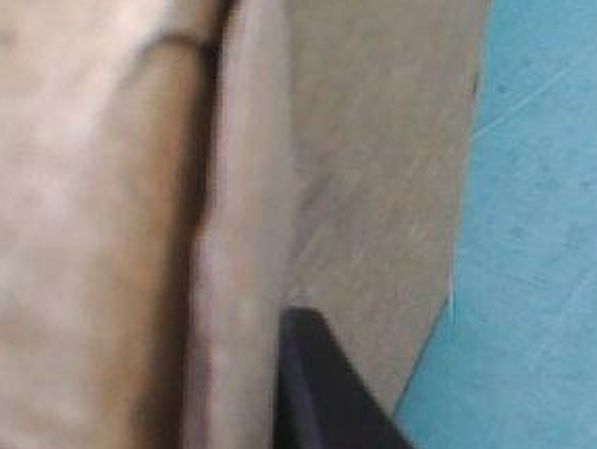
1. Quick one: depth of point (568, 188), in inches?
Point (568, 188) sits about 9.9 inches away.
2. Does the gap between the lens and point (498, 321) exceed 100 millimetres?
yep
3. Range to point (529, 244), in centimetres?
Its depth is about 24.9 centimetres.
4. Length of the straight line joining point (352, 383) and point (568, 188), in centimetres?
About 16.4 centimetres apart.
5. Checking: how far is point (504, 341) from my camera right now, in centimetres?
24.2 centimetres.
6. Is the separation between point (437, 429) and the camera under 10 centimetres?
nope
